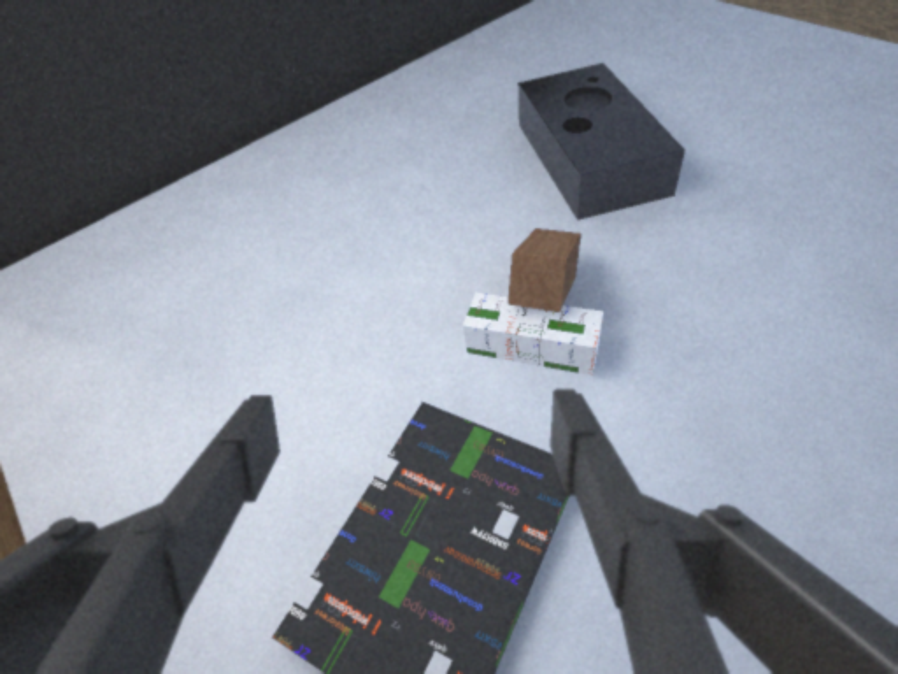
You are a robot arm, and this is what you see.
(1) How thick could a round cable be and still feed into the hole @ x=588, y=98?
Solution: 52 millimetres
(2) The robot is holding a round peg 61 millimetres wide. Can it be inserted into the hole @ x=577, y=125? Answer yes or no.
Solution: no
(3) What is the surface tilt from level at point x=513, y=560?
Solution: 0°
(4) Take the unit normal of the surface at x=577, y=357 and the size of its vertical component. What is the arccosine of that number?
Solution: 90°
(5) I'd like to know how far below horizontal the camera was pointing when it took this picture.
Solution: 50°
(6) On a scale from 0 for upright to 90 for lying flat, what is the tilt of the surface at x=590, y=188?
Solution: 0°
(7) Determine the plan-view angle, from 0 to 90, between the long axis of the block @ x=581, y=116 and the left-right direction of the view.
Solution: 77°
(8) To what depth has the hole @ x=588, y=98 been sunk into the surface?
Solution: 7 millimetres
